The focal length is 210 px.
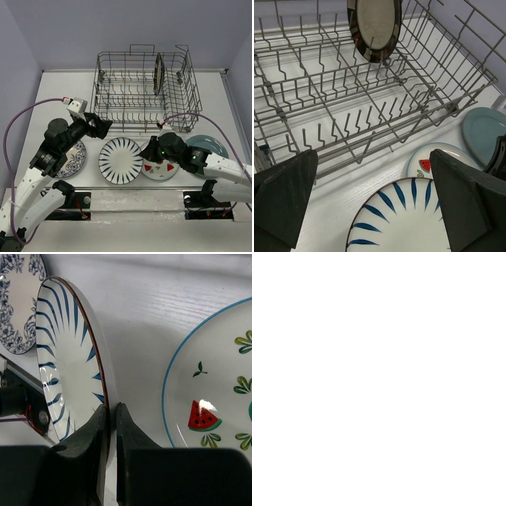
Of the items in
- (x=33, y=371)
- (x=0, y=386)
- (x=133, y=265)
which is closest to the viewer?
(x=133, y=265)

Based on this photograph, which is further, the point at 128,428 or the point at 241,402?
the point at 241,402

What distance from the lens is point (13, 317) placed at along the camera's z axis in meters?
0.443

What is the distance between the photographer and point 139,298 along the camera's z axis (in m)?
0.271

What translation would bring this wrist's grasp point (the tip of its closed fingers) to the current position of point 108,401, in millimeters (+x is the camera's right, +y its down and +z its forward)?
(-3, -6, -10)

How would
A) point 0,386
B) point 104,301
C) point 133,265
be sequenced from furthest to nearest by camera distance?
point 0,386 > point 104,301 > point 133,265

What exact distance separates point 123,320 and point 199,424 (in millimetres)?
166

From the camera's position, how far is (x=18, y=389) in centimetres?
42.5

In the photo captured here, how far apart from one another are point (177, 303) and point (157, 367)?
0.261 ft

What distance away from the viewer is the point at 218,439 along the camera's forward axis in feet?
0.731

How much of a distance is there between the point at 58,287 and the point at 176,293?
13.3 cm

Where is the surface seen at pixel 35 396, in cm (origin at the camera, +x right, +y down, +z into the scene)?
(-18.8, 3.6, 42.6)

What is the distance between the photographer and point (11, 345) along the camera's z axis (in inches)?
17.38

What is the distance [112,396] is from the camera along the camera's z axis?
0.142 m

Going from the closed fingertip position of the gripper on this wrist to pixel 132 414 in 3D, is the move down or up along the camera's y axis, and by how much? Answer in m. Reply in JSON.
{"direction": "down", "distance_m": 0.029}

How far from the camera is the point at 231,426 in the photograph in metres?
0.214

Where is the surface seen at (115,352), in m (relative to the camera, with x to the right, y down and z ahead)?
(-0.015, -0.040, 0.299)

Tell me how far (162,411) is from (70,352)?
13.1 cm

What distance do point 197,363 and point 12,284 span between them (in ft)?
1.395

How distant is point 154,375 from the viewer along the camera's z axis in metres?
0.267

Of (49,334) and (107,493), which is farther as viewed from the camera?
(107,493)

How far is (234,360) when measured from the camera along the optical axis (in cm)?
20.7

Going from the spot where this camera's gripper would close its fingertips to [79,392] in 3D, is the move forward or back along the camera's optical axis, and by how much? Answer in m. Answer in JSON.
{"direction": "forward", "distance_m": 0.078}

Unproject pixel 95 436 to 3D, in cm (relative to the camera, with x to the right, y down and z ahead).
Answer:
(-1.3, 2.4, 8.9)

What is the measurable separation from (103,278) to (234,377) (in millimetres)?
223

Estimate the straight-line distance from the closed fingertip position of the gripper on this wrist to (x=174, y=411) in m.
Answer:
0.122

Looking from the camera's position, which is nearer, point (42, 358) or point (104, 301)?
point (42, 358)
